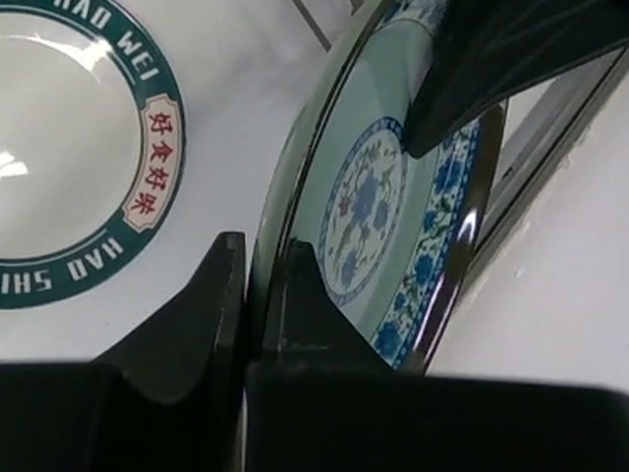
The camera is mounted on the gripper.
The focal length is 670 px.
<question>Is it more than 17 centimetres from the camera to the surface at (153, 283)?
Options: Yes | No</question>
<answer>Yes</answer>
